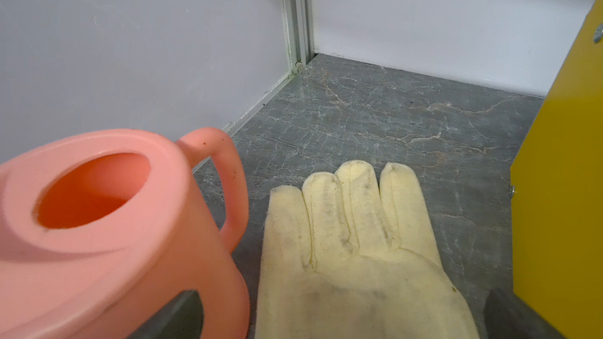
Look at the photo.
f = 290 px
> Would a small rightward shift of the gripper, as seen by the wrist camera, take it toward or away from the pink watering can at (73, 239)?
away from
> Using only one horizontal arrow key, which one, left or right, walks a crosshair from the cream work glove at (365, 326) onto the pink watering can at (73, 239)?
left
